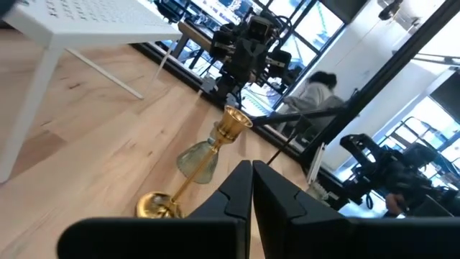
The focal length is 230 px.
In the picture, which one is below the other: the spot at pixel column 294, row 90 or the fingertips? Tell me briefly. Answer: In the picture, the fingertips are below the spot at pixel column 294, row 90.
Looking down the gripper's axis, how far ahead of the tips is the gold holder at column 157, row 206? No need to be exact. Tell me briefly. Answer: 142 mm along the approach axis.
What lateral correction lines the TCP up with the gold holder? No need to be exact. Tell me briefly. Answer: That's 103 mm left.
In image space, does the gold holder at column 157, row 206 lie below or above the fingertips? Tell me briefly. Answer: The gold holder at column 157, row 206 appears below the fingertips in the 2D image.
